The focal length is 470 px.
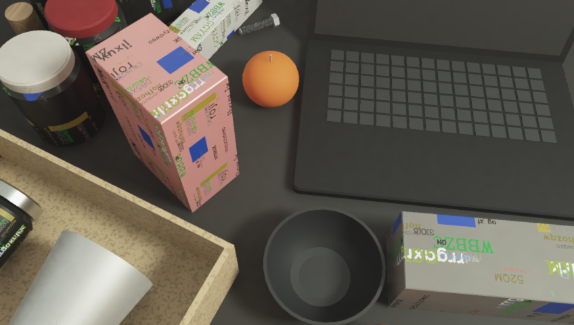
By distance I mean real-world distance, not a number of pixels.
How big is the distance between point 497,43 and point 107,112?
0.484 meters

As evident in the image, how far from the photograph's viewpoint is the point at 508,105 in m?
0.560

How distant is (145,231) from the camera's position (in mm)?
477

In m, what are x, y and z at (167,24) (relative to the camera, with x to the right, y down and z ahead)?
(-0.158, -0.183, 0.623)

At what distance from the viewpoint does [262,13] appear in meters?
0.644

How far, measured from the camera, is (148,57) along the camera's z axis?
1.256 feet

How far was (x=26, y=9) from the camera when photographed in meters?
0.539

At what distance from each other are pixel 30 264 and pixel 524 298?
0.452m

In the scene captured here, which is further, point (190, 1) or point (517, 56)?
point (190, 1)

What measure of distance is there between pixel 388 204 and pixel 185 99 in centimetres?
25.3

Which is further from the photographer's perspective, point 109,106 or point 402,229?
point 109,106

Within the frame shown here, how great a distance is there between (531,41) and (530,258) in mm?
307

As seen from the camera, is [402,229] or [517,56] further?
[517,56]

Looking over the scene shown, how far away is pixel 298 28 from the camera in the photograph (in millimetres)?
632

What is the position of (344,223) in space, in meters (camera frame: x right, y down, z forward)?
(0.056, 0.060, 0.457)

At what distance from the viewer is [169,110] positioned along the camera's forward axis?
1.172 ft

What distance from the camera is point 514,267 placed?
404 millimetres
